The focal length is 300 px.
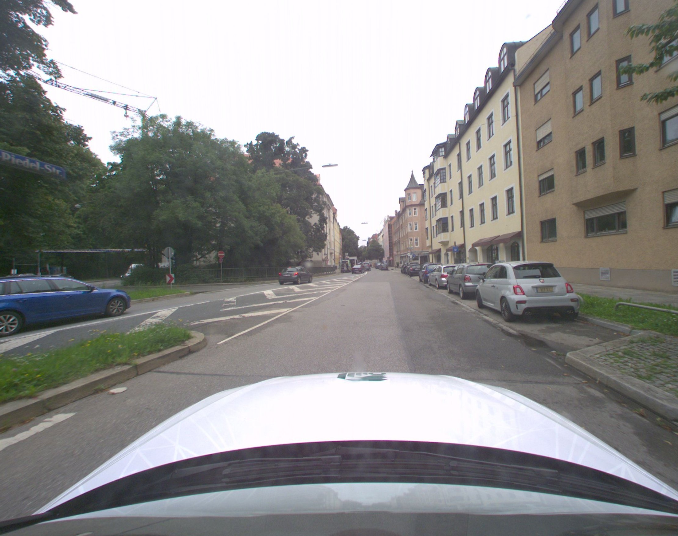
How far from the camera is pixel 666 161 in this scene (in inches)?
376

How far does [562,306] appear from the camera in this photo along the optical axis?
6.61 metres

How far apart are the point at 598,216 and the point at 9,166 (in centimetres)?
1827

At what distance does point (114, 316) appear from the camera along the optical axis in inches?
419

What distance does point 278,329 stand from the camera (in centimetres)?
709

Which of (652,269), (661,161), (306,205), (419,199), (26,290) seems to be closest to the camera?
(26,290)

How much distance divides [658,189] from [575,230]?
14.5ft

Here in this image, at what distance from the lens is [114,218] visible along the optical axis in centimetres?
2603

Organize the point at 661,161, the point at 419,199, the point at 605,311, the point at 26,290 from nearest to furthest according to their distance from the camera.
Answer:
1. the point at 605,311
2. the point at 26,290
3. the point at 661,161
4. the point at 419,199

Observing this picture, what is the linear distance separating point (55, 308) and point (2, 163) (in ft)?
21.9

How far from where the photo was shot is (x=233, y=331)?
22.9 feet

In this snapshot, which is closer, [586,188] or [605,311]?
[605,311]

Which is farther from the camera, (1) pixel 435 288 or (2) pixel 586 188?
(1) pixel 435 288

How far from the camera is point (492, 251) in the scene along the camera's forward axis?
25.3m

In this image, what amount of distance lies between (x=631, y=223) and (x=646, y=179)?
1.69 meters

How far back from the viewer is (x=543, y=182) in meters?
17.1

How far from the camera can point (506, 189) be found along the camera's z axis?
2138 centimetres

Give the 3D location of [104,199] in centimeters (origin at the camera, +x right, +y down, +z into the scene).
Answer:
(-2185, -634, 2928)

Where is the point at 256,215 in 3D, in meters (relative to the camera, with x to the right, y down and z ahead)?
(-8.30, -5.31, 30.73)

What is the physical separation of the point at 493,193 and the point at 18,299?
2688 centimetres

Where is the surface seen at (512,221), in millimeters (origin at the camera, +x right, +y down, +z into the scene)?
(12622, -3342, 20753)

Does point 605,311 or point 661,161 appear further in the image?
point 661,161

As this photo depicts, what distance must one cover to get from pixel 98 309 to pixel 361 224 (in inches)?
2113
